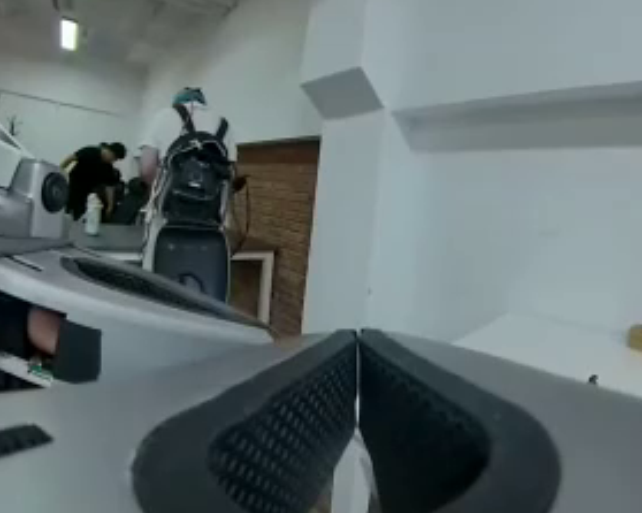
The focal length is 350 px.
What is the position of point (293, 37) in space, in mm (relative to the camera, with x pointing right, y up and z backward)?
(-212, 1419, -1988)

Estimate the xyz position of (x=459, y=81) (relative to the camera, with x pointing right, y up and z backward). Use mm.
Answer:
(497, 611, -1071)

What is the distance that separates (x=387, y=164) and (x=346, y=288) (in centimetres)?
55.8

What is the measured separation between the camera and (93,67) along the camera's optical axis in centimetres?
468.1

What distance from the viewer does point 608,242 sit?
0.885 m

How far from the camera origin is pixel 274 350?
0.107m

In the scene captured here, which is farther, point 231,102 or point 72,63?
point 72,63

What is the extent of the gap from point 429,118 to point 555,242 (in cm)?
72.6

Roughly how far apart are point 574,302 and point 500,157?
56.9 centimetres

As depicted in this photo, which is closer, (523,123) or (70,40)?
(523,123)

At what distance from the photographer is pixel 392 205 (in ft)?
4.615

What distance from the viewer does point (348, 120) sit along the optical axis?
149.1 centimetres

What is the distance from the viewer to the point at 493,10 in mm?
925

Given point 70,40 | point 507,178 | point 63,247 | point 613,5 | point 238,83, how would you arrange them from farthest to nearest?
point 70,40, point 238,83, point 507,178, point 613,5, point 63,247

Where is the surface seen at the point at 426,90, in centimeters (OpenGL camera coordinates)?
(40.5, 62.2, -118.0)

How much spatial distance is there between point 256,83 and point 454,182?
174.6 cm

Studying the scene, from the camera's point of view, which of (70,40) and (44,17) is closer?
(44,17)

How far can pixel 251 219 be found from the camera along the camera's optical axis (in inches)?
101.00

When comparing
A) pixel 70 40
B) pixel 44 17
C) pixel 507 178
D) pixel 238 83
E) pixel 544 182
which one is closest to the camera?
pixel 544 182

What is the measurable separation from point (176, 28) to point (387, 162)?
14.255 ft

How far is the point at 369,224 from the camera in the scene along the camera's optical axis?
4.628 feet

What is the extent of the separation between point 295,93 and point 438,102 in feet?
3.578

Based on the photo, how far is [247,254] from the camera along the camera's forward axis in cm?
229.7
